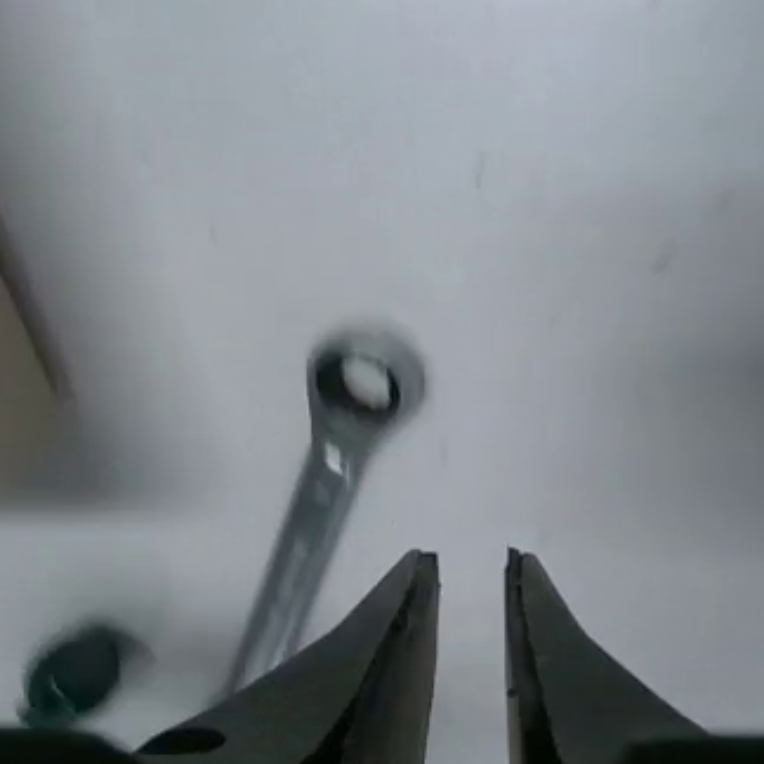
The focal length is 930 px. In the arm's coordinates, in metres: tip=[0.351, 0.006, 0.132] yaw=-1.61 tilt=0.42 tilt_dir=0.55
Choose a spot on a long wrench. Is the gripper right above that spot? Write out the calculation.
Long wrench: pixel (350, 416)
Going straight down, the gripper lands at: (598, 304)
Gap right in the image ≈ -0.074 m
Gap up in the image ≈ -0.042 m
Image right, in the arm's axes = (cos(yaw), sin(yaw)) = (cos(-1.61), sin(-1.61)) = (-0.039, -0.999)
Image up, in the arm's axes = (-sin(yaw), cos(yaw)) = (0.999, -0.039)
Move = gap right * image right + gap up * image up = -0.074 * (-0.039, -0.999) + (-0.042) * (0.999, -0.039) = (-0.039, 0.076) m
New position = tip + move = (0.351, 0.006) + (-0.039, 0.076) = (0.312, 0.082) m
Length of the move = sqrt((-0.039)^2 + 0.076^2) = 0.085 m
Lined up (within 0.02 m)? 0.085 >= 0.02, so no
